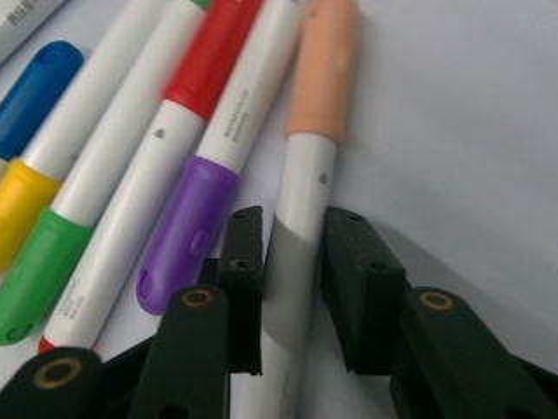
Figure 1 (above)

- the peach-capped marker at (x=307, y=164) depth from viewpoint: 10.9 cm
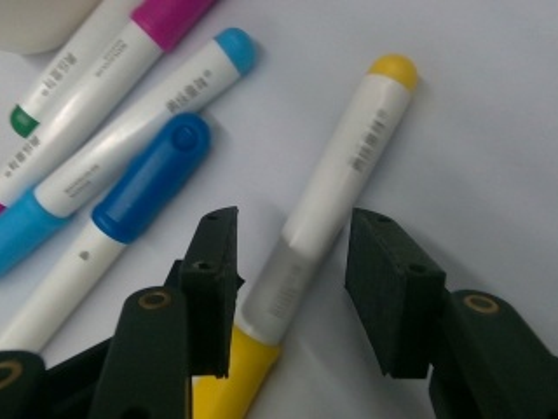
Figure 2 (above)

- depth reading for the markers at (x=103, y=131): 12.9 cm
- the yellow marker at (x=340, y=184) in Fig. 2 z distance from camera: 11.1 cm
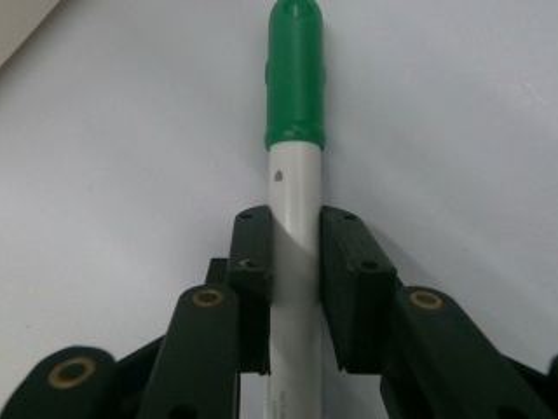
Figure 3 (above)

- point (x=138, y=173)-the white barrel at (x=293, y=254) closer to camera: The white barrel at (x=293, y=254)
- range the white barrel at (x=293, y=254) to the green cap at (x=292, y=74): 4.2 cm
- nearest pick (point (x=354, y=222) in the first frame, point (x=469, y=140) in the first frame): Point (x=354, y=222) in the first frame
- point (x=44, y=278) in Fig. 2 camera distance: 12.9 cm
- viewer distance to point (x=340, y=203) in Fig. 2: 11.1 cm
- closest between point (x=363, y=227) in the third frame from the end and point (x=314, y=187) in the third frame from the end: Point (x=363, y=227) in the third frame from the end
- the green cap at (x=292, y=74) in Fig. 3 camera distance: 8.9 cm
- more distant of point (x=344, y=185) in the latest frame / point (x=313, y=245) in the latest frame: Point (x=344, y=185) in the latest frame
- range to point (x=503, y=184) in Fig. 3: 11.5 cm
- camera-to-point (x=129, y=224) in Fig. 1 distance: 11.3 cm
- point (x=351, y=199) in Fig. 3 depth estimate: 11.5 cm
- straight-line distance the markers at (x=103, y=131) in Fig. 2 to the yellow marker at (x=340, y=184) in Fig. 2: 8.4 cm
